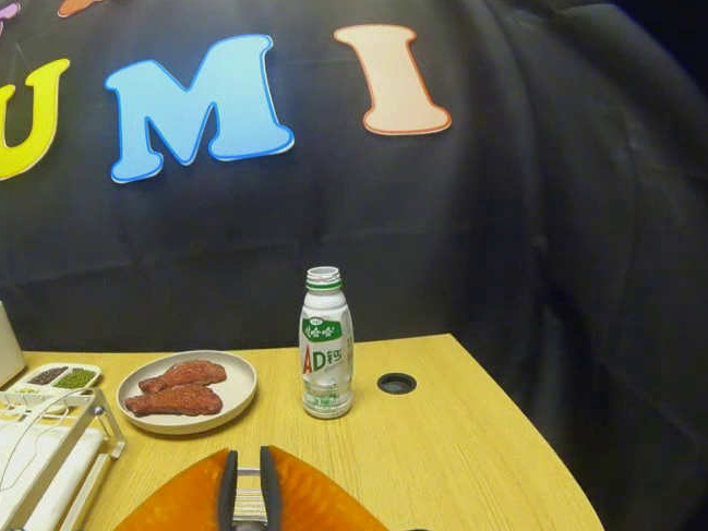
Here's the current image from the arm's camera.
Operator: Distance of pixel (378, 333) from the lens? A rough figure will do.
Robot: Its depth is about 0.65 m.
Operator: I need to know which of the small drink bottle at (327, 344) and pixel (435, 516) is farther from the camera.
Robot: The small drink bottle at (327, 344), by depth.
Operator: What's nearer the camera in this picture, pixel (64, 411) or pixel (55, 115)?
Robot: That's pixel (64, 411).
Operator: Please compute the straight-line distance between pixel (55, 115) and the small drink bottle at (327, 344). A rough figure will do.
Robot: Straight line: 0.72 m.
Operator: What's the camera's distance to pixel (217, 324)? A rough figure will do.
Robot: Its depth is about 0.60 m.
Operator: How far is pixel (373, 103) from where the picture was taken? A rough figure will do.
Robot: Around 0.58 m.
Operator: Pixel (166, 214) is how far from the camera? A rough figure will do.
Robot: 0.55 m or so.
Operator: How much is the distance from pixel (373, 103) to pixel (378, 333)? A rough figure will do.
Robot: My estimate is 0.47 m.
